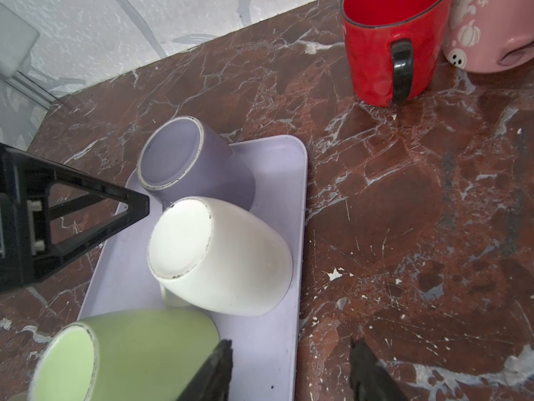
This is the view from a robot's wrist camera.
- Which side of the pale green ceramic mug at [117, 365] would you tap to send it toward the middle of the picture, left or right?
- Left
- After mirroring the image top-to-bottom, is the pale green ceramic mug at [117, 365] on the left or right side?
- Left
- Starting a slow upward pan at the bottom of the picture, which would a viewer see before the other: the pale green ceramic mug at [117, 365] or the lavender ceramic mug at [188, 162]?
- The pale green ceramic mug
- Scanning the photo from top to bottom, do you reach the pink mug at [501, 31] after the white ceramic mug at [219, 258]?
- No
